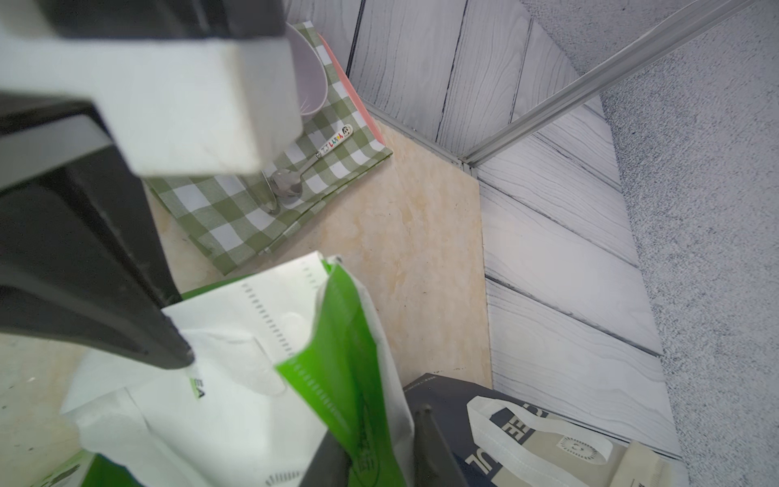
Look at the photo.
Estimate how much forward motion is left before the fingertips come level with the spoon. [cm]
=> About 27.4 centimetres.
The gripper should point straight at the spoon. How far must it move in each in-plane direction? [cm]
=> Just 12.5 centimetres to the left and 1.5 centimetres up.
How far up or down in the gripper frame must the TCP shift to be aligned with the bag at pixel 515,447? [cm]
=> 15.6 centimetres down in the tool frame.
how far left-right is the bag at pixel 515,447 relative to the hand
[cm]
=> Approximately 11.3 centimetres to the right.
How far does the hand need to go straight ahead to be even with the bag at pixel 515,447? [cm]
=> About 8.3 centimetres along the axis.
